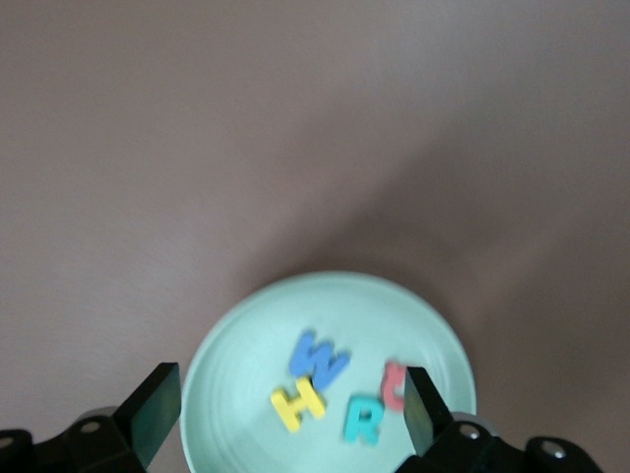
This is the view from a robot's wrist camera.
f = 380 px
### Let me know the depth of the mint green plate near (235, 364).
Approximately 26.4 cm

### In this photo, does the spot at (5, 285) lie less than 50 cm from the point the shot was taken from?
Yep

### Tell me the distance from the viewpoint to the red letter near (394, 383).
Approximately 27.0 cm

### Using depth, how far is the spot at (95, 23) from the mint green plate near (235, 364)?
Approximately 24.4 cm

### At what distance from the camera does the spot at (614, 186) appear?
Approximately 27.9 cm

